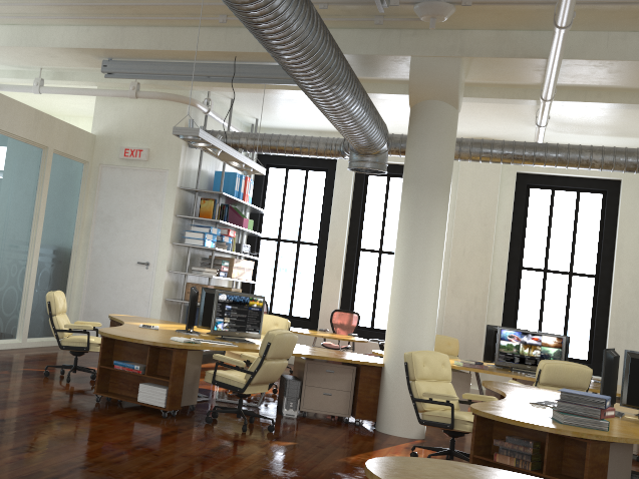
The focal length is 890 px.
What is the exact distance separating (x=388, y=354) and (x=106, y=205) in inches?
232

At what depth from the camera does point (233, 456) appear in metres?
7.51

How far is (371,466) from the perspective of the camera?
13.3ft

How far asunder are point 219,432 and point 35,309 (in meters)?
5.68

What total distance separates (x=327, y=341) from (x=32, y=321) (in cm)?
606

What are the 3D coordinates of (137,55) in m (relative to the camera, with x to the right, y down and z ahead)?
(-2.27, -2.37, 11.20)

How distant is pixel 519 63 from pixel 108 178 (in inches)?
269

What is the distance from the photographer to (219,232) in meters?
14.7

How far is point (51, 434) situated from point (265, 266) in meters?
16.3

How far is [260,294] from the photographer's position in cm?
2322

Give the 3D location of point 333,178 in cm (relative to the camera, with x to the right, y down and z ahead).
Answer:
(24, -116, 1759)

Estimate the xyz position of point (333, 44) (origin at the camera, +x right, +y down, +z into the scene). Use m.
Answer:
(0.12, -1.74, 8.14)

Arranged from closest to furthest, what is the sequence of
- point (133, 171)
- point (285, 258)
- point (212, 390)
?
1. point (212, 390)
2. point (133, 171)
3. point (285, 258)

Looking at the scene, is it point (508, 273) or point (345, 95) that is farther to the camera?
point (508, 273)

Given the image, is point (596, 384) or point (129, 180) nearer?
point (596, 384)

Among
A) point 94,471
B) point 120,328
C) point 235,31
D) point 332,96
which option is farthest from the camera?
point 235,31

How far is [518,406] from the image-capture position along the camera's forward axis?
7931 millimetres

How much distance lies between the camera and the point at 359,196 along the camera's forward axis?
1747cm

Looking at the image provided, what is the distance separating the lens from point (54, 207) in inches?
526

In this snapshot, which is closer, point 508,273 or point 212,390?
point 212,390

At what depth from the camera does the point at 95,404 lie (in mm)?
8853

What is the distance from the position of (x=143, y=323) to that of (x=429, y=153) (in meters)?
3.96

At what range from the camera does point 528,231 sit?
24225 millimetres
